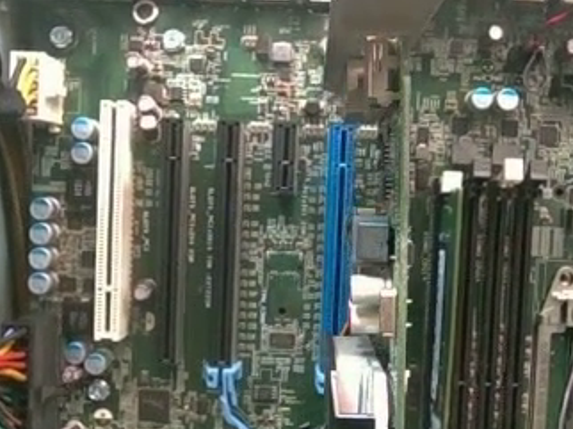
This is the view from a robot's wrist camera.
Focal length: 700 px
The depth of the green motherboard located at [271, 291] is 26 cm.
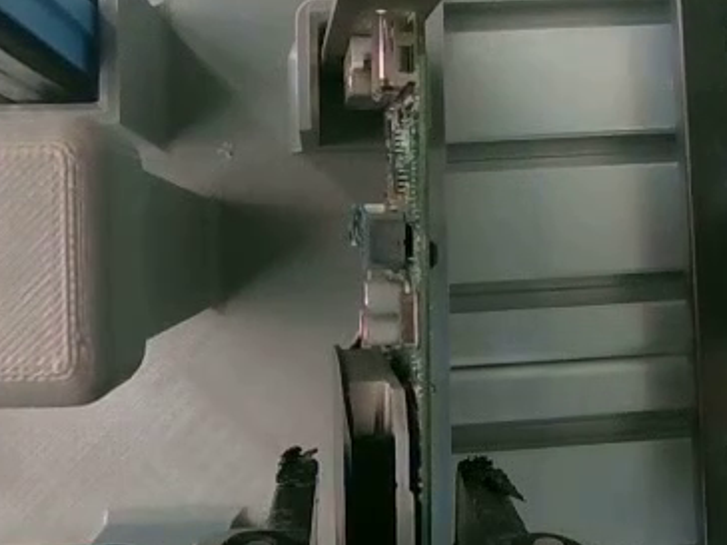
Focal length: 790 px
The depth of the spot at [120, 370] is 8 cm.
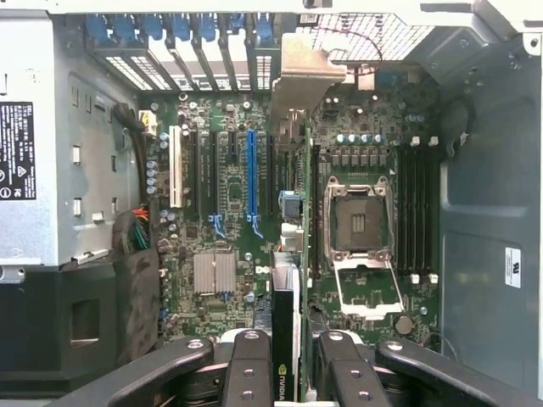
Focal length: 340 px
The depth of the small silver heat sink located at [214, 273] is 36 cm.
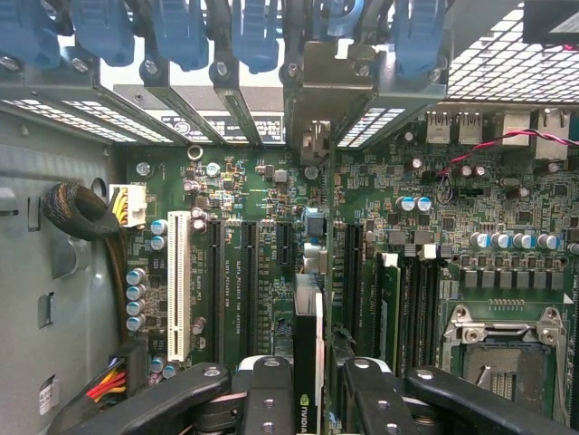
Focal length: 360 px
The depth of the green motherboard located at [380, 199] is 21 cm.
